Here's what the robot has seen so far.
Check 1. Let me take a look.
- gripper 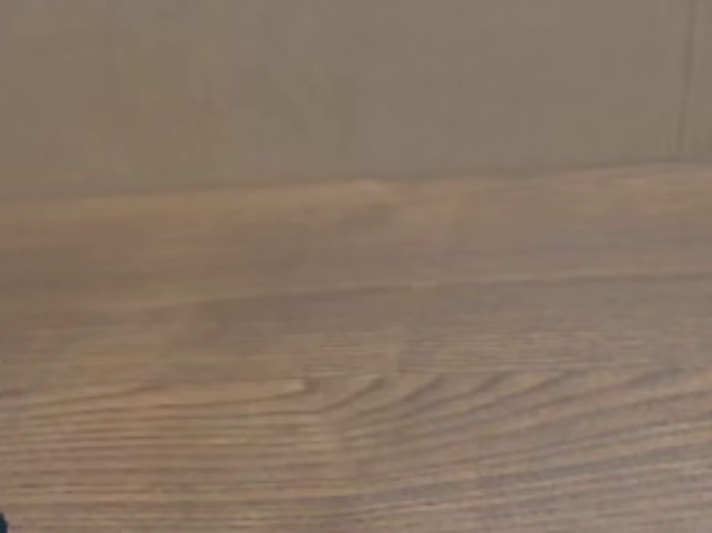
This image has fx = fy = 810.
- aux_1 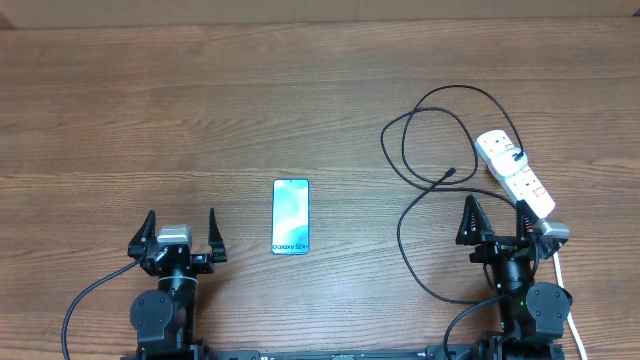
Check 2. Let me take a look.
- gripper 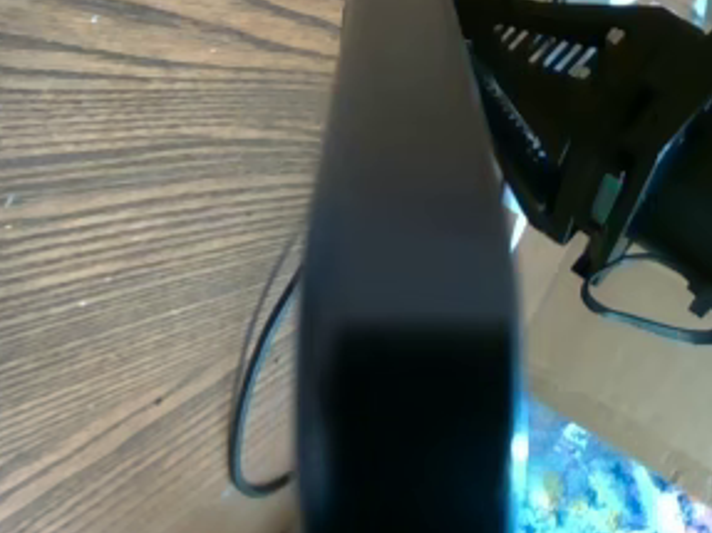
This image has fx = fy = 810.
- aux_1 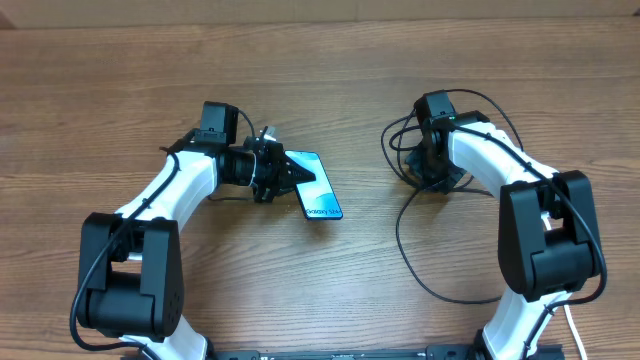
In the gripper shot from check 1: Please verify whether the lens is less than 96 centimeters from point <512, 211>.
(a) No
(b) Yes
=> (b) Yes
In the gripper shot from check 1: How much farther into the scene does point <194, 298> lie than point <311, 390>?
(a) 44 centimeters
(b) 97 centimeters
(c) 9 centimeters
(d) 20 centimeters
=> (c) 9 centimeters
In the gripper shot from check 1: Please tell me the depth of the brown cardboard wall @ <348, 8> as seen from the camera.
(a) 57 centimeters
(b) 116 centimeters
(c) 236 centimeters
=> (a) 57 centimeters
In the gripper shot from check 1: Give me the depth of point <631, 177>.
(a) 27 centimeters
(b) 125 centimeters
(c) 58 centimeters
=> (c) 58 centimeters
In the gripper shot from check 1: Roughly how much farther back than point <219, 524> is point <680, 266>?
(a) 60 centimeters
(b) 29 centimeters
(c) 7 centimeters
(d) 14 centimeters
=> (d) 14 centimeters
